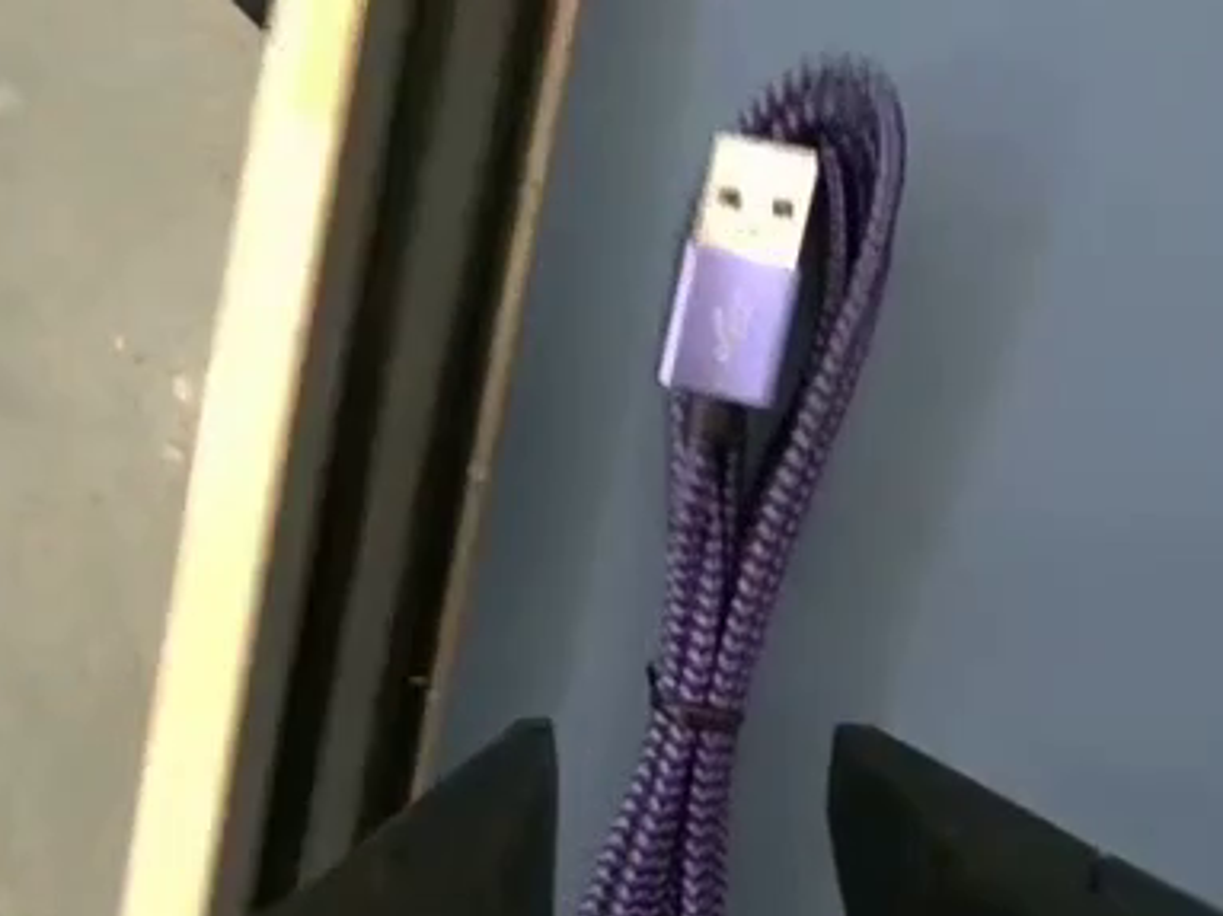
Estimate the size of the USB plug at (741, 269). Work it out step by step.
Real span ≈ 3.5 cm
Edge pixels: (712, 398), (771, 143)
Apparent span = sqrt((771 - 712)^2 + (398 - 143)^2) = 262 px
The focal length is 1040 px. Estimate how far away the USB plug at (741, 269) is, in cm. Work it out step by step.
Distance from the camera = focal length * real span / apparent span = 1040 * 3.5 / 262 = 13.9 cm
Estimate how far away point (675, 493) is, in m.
0.14
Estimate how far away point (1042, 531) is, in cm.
13.8
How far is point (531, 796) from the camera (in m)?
0.09
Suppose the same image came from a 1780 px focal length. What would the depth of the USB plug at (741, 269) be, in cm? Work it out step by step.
Distance from the camera = focal length * real span / apparent span = 1780 * 3.5 / 262 = 23.8 cm
